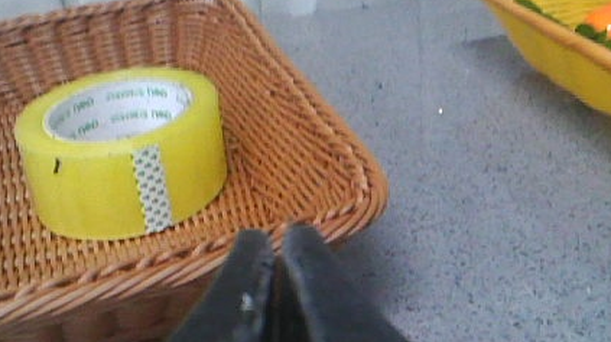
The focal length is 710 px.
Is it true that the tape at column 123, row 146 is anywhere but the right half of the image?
yes

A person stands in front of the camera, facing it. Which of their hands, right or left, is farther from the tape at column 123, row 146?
left

